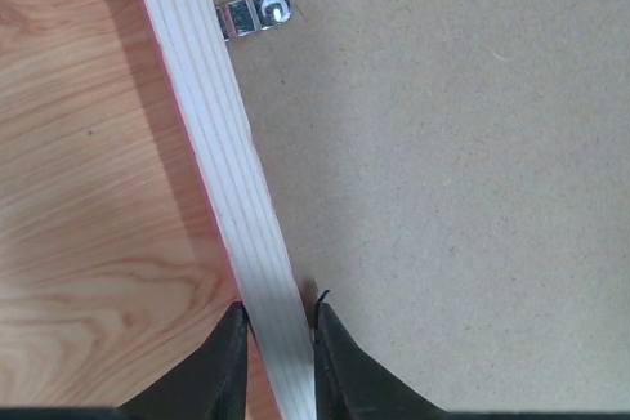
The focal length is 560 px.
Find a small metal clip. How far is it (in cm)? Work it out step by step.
Location: (244, 14)
Endpoints: (221, 24), (291, 1)
Apparent span = √((291 - 221)² + (24 - 1)²) = 74 px
Physical span ≈ 1.7 cm
Depth = focal length × physical span / apparent span = 560 × 1.7 / 74 = 12.9 cm
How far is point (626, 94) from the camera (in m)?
0.159
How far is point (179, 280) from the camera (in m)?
0.151
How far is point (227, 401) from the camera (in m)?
0.085
